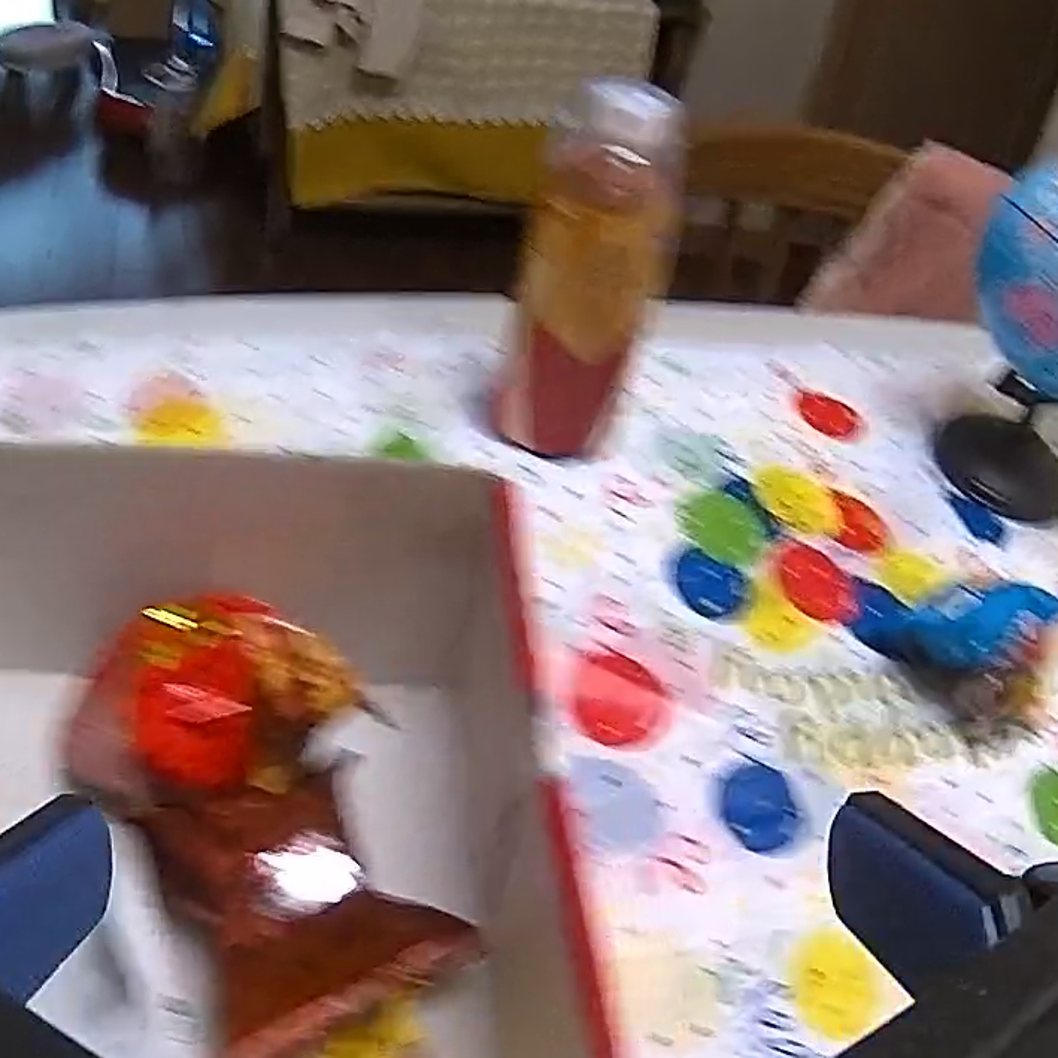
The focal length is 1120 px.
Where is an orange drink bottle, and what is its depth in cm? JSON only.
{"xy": [590, 261], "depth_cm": 49.4}
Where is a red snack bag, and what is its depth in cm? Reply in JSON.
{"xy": [217, 709], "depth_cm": 32.7}
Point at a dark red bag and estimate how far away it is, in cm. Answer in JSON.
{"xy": [321, 918], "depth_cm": 30.6}
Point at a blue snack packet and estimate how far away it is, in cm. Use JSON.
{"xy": [970, 627], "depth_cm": 45.7}
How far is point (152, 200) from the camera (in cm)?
225.5
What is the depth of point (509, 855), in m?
0.328
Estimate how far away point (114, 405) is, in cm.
54.3
